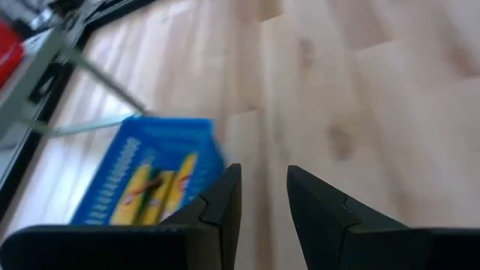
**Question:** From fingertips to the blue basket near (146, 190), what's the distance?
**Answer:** Approximately 15.7 cm

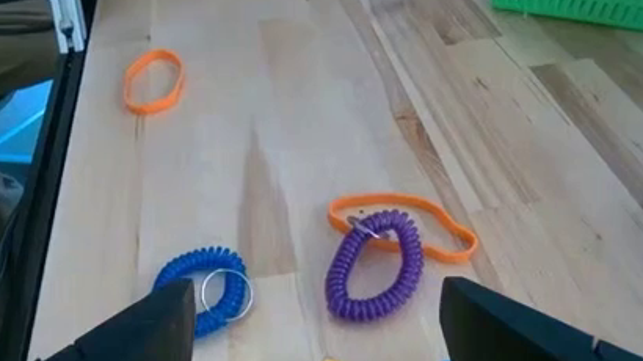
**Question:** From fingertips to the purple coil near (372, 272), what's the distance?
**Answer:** Approximately 14.6 cm

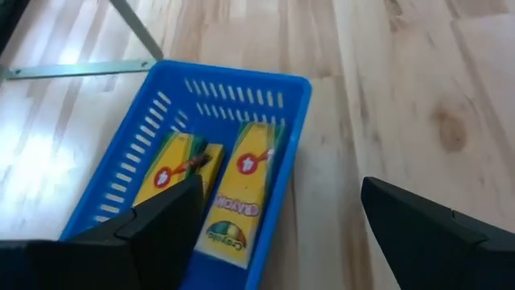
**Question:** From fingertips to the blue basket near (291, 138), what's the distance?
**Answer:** Approximately 4.2 cm

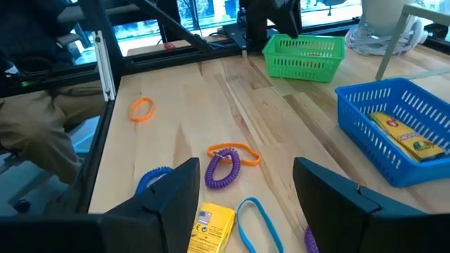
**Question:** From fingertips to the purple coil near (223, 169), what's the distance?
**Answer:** Approximately 20.0 cm

